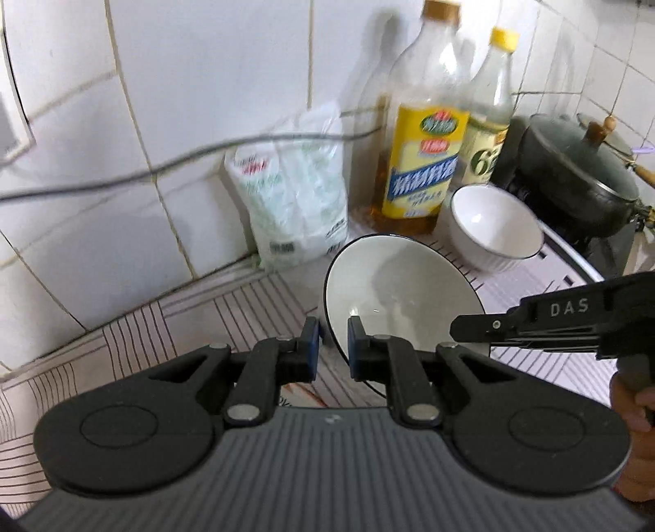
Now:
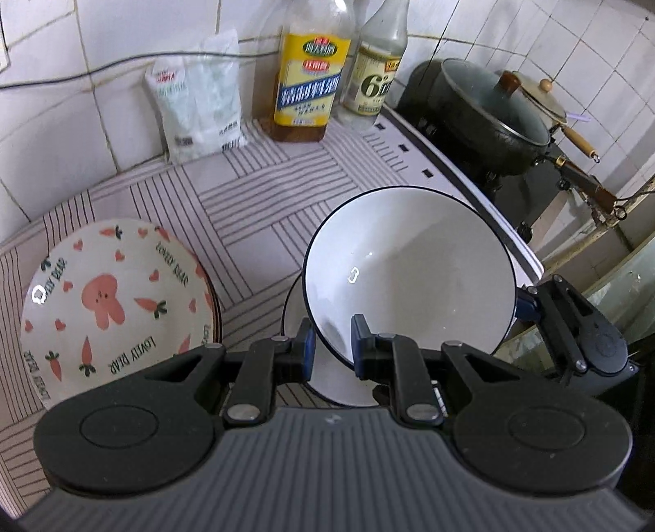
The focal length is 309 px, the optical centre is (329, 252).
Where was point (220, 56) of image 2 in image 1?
[320, 138]
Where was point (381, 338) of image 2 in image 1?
on the gripper
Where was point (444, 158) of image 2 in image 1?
[553, 233]
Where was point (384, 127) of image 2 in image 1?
hidden
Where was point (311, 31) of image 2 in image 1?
[426, 103]
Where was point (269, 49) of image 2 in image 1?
[368, 125]
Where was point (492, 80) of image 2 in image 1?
[579, 135]
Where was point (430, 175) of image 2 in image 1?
[543, 256]
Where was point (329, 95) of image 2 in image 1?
[446, 179]
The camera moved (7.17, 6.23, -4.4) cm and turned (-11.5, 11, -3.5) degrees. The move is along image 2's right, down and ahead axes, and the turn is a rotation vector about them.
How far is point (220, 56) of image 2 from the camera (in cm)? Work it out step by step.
In image 1: (320, 138)
Lens distortion: too large to triangulate
Estimated depth: about 26.8 cm
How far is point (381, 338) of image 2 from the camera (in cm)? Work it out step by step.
In image 1: it moves with the camera, so can't triangulate
Estimated depth: about 9.9 cm
